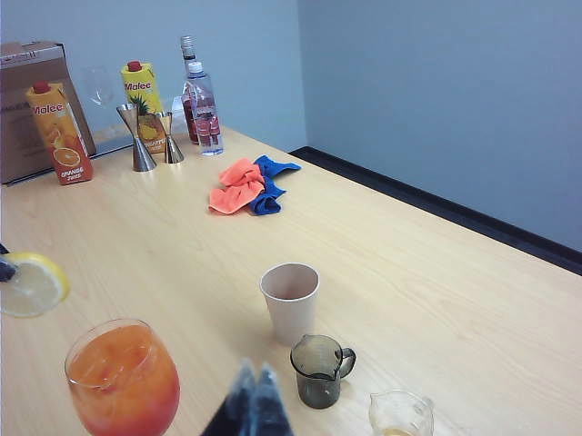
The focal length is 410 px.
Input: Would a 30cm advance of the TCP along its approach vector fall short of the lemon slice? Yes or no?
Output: no
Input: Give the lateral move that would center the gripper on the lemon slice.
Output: left by 17.2cm
